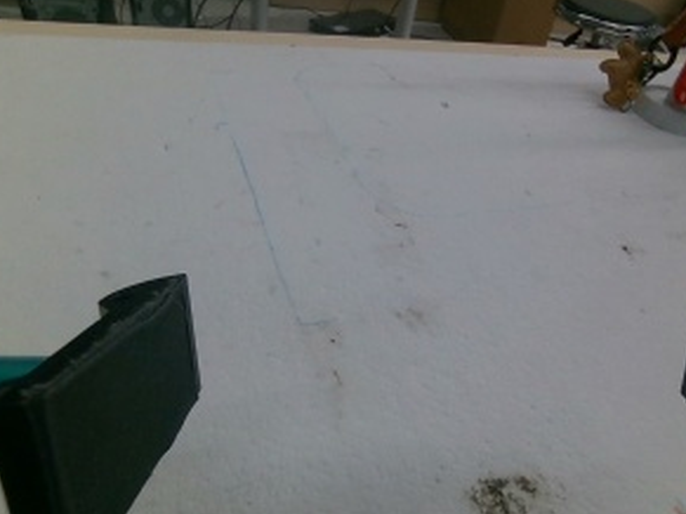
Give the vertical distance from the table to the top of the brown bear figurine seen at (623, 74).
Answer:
around 3.9 cm
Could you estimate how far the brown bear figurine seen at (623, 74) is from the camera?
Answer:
around 38.5 cm
